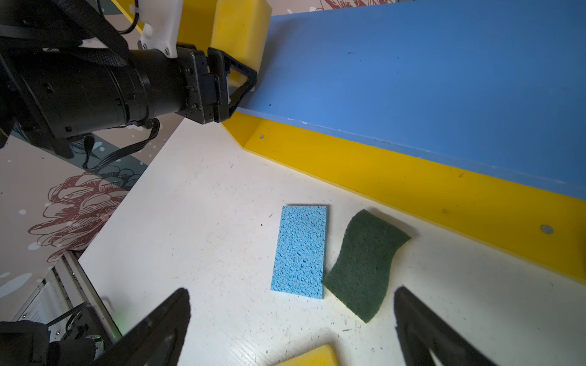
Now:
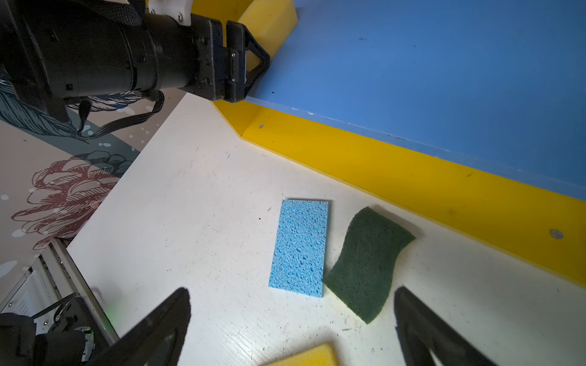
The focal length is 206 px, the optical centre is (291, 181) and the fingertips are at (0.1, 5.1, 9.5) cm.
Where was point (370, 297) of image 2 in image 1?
[368, 297]
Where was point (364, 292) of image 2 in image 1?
[362, 292]
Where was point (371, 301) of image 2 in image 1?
[369, 300]
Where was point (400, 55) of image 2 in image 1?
[386, 64]
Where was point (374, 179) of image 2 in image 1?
[370, 183]
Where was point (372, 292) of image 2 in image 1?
[370, 292]
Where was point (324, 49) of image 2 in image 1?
[315, 62]
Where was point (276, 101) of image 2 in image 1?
[273, 113]
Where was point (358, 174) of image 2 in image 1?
[355, 178]
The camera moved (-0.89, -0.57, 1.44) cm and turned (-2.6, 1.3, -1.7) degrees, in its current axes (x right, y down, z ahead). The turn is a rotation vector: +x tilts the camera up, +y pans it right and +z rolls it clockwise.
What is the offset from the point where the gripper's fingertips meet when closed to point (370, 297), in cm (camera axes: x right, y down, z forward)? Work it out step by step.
Same point in image 1: (368, 297)
Lens distortion: small
Without the rotation = (368, 297) rotated by (2.6, -1.3, 1.7) degrees = (358, 286)
Shift in x = 358 - 370 = -12 px
Pixels from centre = 358 - 291 = 67 px
Depth = (focal length · move right - pixels from centre · move ahead) / shift = (206 · (-0.89) - 67 · 1.44) / (-12) = (-183.34 - 96.48) / (-12) = -279.82 / (-12) = 23.3 cm
Right of the camera ≈ 9.0 cm
Down from the camera ≈ 12.3 cm
From the fingertips = (right, down, depth) - fingertips = (9.0, 12.3, 23.3) - (0.1, 5.1, 9.5) = (8.9, 7.2, 13.8) cm
Would closing now pinch that exact spot? no
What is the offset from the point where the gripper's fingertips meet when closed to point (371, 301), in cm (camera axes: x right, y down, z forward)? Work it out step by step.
Same point in image 1: (369, 300)
Lens distortion: small
Without the rotation = (369, 300) rotated by (2.6, -1.3, 1.7) degrees = (359, 289)
Shift in x = 359 - 371 = -12 px
Pixels from centre = 359 - 291 = 68 px
Depth = (focal length · move right - pixels from centre · move ahead) / shift = (206 · (-0.89) - 68 · 1.44) / (-12) = (-183.34 - 97.92) / (-12) = -281.26 / (-12) = 23.4 cm
Right of the camera ≈ 9.1 cm
Down from the camera ≈ 12.8 cm
From the fingertips = (right, down, depth) - fingertips = (9.1, 12.8, 23.4) - (0.1, 5.1, 9.5) = (9.0, 7.7, 13.9) cm
Would closing now pinch that exact spot? no
